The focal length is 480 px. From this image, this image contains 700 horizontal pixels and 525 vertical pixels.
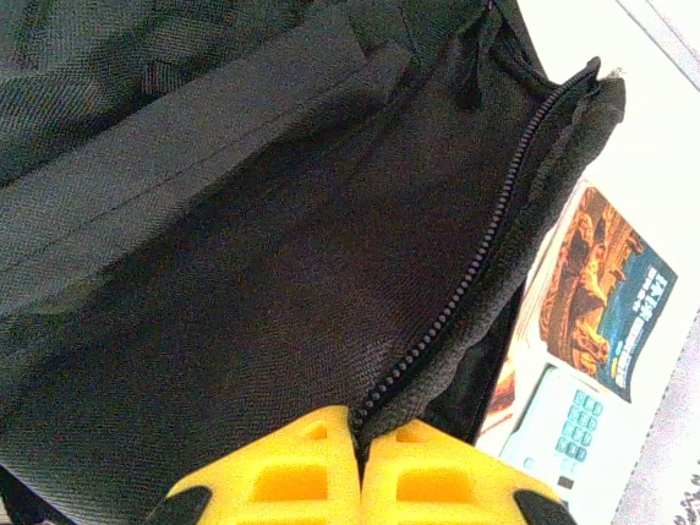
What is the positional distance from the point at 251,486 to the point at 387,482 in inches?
0.74

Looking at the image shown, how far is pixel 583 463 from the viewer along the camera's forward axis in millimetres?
553

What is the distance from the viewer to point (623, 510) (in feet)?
2.234

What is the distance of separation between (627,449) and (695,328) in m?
0.211

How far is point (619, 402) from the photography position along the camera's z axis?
1.845ft

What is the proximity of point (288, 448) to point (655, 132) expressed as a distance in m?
0.534

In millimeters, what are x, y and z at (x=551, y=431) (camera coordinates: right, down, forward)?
(214, 179, 505)

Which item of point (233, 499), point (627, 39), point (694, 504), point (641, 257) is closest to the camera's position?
point (233, 499)

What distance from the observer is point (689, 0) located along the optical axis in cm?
43.3

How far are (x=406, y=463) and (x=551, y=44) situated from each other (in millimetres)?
401

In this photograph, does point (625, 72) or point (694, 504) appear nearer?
point (625, 72)

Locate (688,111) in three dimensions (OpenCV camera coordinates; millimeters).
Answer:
(356, -158, 494)

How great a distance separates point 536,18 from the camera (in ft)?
1.203

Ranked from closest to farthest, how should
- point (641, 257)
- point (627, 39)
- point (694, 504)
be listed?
point (627, 39), point (641, 257), point (694, 504)

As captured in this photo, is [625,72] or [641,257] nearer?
[625,72]

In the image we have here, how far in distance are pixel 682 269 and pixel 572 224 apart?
9.61 inches

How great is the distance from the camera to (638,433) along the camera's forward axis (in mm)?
605

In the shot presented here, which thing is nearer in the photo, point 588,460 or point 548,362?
point 548,362

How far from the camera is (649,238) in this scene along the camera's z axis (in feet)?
1.675

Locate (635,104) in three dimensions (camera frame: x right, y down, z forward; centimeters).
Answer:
(27.2, -15.0, 44.9)

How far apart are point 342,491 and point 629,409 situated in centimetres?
63.6

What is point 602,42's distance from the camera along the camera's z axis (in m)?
0.407

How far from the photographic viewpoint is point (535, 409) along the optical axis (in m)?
0.481
